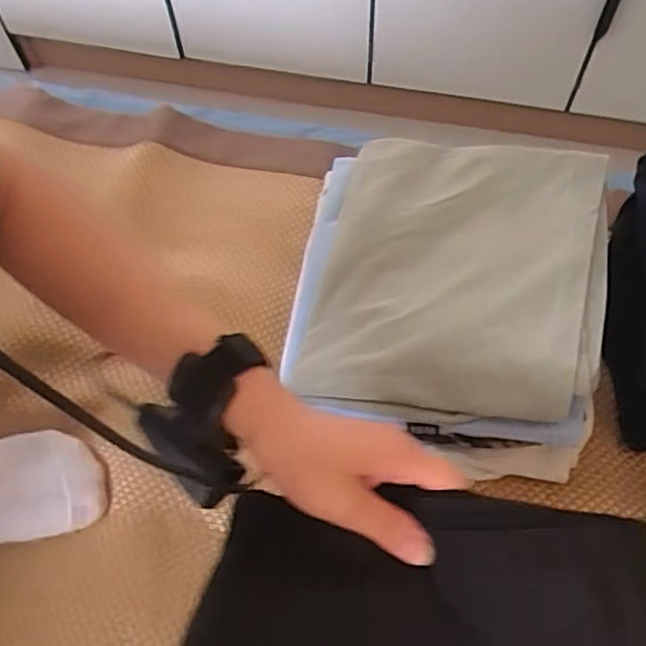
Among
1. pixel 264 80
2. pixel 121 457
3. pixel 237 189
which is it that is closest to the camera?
pixel 121 457

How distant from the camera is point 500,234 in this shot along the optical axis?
1.637ft

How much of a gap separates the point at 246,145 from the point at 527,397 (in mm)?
401

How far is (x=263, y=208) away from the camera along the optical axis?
0.619 m

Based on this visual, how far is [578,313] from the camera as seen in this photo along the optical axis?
43.4 cm

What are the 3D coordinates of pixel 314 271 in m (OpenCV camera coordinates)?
(-0.007, -0.044, 0.533)

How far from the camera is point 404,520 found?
1.052ft

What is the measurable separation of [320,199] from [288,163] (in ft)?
0.214

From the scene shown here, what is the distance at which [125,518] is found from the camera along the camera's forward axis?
492 mm

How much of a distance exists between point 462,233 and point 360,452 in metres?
0.256

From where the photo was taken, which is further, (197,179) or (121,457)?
(197,179)

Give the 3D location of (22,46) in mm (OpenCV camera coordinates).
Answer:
(-667, -616, 1423)

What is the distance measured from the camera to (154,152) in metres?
0.645

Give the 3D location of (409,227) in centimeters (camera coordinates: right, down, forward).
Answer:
(7.3, -8.0, 52.5)

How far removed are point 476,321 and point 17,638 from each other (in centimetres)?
39.8

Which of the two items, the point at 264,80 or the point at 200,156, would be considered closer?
the point at 200,156

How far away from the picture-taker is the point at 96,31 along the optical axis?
4.551ft

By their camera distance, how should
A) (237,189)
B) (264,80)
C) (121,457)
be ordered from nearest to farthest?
(121,457) < (237,189) < (264,80)

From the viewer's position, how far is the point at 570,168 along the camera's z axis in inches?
20.62

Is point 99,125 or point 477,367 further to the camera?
point 99,125

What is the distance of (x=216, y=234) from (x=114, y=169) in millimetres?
131

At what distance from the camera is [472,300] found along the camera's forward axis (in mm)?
462

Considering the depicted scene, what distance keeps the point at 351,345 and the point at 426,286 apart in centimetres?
7.5
